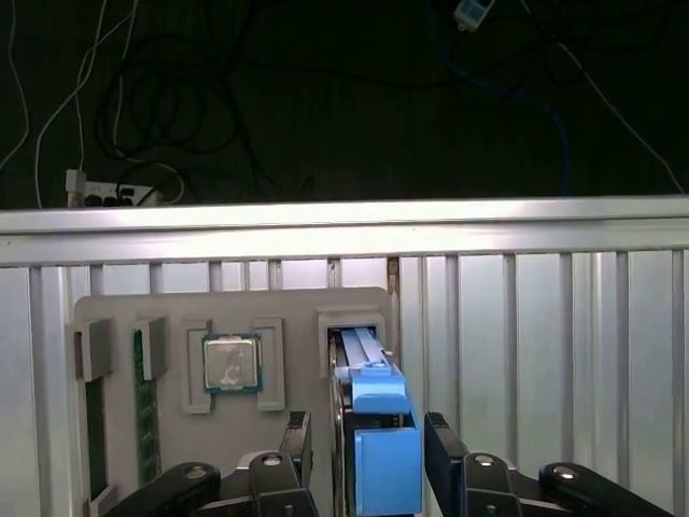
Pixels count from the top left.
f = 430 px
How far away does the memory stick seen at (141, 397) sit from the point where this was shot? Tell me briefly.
25 cm, roughly.

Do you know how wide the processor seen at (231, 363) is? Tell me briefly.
3 cm

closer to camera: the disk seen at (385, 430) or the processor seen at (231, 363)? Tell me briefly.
The disk is nearer the lens.

